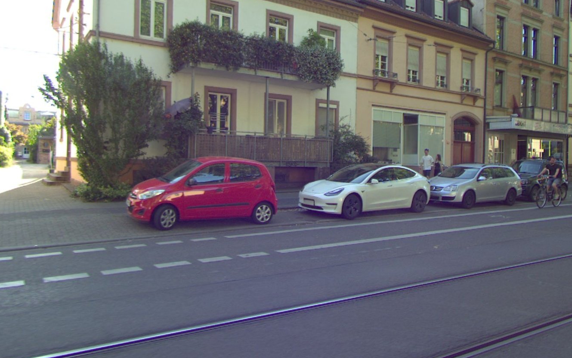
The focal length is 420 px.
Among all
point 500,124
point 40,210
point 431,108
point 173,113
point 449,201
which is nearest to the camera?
point 40,210

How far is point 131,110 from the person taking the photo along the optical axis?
12591 mm

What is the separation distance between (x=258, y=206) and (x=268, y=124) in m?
7.98

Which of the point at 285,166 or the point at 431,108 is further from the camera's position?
the point at 431,108

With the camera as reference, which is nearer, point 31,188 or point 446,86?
point 31,188

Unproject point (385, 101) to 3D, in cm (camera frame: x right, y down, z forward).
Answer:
(504, -377, 2142)

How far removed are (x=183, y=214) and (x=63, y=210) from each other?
3044 mm

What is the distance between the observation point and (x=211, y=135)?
1466 centimetres

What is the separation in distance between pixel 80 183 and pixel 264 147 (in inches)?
252

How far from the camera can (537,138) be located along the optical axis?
108ft

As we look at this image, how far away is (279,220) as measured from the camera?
1050 centimetres

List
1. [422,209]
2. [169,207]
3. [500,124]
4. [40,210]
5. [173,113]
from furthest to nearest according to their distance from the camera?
[500,124] → [173,113] → [422,209] → [40,210] → [169,207]

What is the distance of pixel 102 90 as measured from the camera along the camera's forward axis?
1206 cm

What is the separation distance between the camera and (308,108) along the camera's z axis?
18.7m

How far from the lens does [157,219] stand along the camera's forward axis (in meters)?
9.05

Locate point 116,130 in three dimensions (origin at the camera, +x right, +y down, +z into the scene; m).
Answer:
(-5.66, -1.54, 13.94)

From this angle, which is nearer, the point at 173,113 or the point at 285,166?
the point at 173,113

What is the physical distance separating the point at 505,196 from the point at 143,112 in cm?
1335

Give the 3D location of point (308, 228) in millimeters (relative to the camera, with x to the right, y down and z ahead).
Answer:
(492, 1030, 9330)

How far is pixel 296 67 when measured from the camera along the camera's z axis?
16.4 m

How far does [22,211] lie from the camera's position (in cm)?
971

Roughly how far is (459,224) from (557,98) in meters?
27.1

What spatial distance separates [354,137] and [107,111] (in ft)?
32.3
